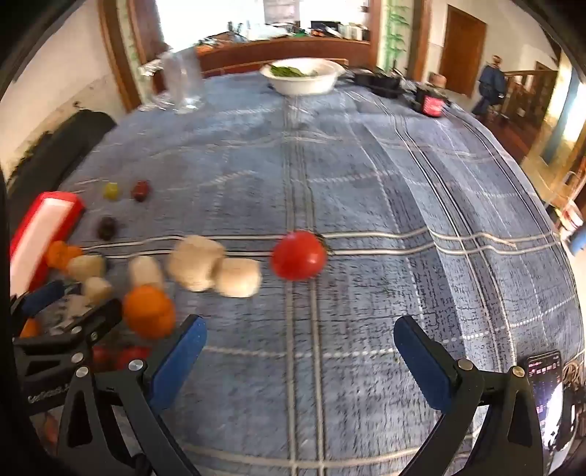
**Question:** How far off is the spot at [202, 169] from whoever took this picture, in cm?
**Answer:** 22.3

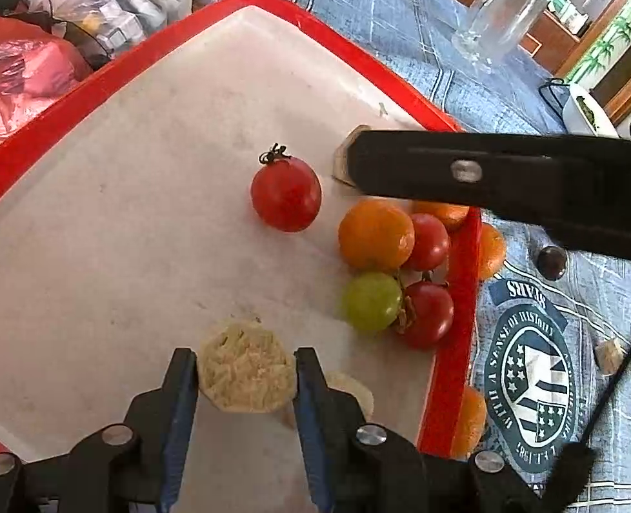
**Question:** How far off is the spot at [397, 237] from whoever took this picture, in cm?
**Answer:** 17.9

